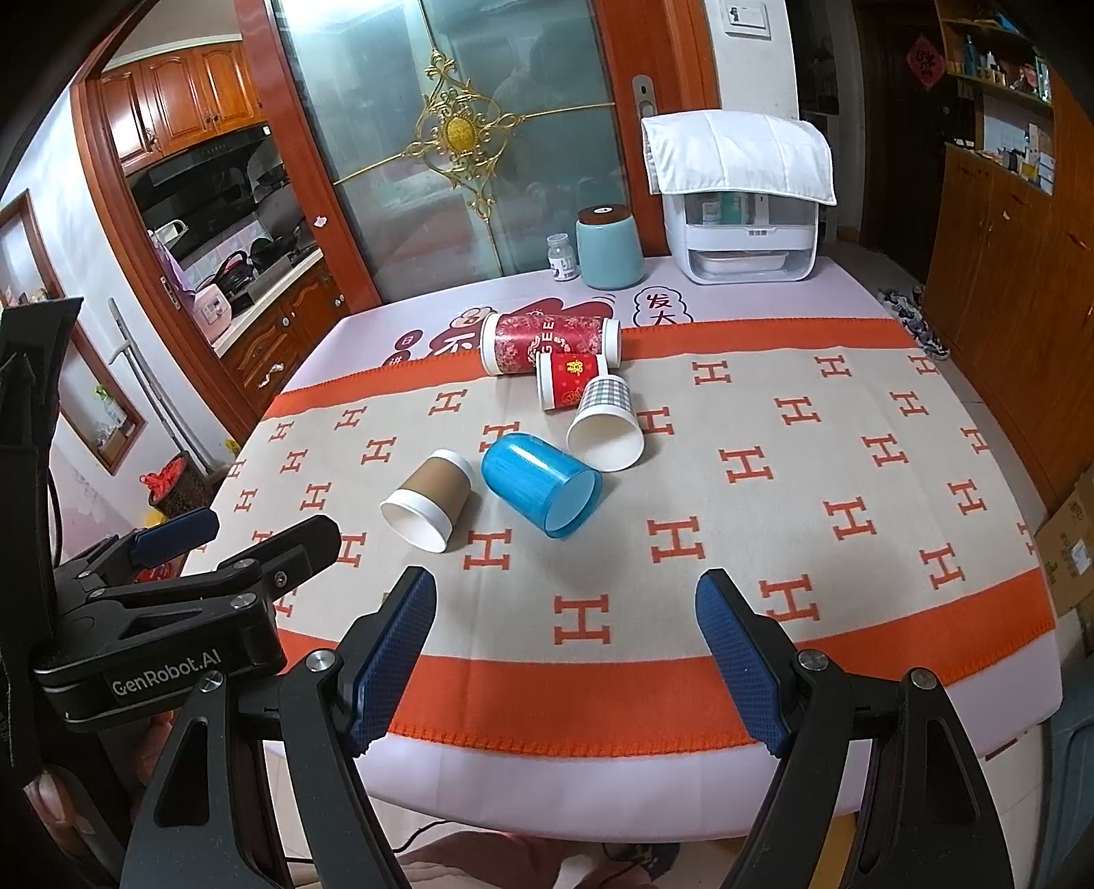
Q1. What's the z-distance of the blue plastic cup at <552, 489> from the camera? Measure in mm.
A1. approximately 357 mm

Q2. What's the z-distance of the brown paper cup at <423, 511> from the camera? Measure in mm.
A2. approximately 368 mm

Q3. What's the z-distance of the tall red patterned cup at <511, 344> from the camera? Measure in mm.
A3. approximately 515 mm

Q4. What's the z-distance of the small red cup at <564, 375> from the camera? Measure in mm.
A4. approximately 464 mm

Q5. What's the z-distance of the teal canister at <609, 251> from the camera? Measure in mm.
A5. approximately 641 mm

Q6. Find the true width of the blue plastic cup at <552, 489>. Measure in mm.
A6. approximately 68 mm

